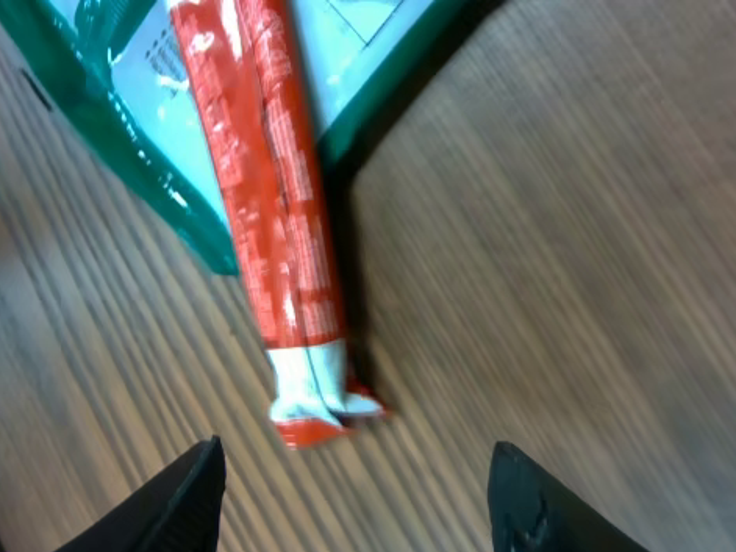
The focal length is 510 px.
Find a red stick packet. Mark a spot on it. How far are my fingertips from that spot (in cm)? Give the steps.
Where the fingertips would meet: pixel (354, 466), depth ≈ 9.5 cm
Red stick packet: pixel (233, 32), depth ≈ 11.7 cm
Forward = object depth - fingertip depth = 11.7 - 9.5 = 2.2 cm
Right of the fingertips ≈ -2.8 cm
Down from the fingertips ≈ -9.2 cm
Distance = √(forward² + right² + down²) = √(2.2² + (-2.8)² + (-9.2)²) = 9.9 cm
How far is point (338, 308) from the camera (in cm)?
12.5
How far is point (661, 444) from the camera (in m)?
0.105
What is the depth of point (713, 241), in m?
0.097
